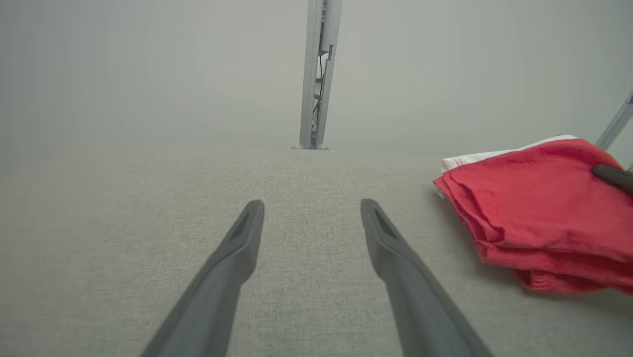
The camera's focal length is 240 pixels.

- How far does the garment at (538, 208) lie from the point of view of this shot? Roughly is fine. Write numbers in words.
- Twenty-one centimetres
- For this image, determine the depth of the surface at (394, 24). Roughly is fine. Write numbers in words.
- Fifty-eight centimetres
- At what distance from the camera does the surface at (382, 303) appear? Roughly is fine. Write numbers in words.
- Seventeen centimetres
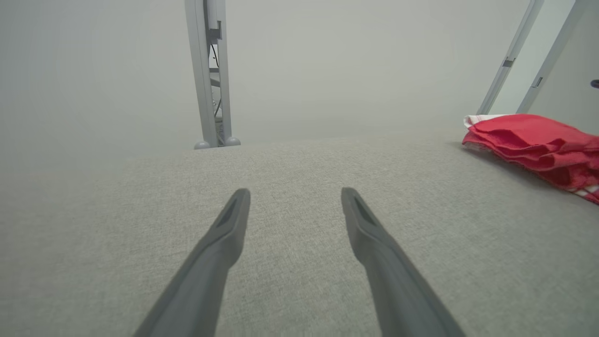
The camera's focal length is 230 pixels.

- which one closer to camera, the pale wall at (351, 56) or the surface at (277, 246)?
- The surface at (277, 246)
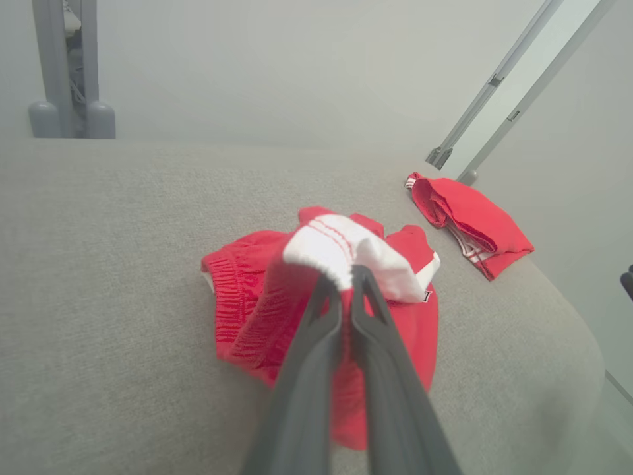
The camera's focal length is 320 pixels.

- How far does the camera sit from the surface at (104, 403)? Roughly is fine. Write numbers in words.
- Eighteen centimetres
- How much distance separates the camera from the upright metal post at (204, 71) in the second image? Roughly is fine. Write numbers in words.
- Fifty-one centimetres
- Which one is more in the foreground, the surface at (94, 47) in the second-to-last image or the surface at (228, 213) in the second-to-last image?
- The surface at (228, 213) in the second-to-last image
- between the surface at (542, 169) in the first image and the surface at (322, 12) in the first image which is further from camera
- The surface at (322, 12) in the first image
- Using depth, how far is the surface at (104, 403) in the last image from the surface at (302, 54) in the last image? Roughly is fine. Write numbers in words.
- Sixty-seven centimetres
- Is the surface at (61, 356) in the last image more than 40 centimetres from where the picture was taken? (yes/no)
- No
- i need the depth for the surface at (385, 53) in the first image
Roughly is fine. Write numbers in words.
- Sixty-one centimetres
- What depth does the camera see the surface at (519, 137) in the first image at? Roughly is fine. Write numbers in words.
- Seventy-seven centimetres
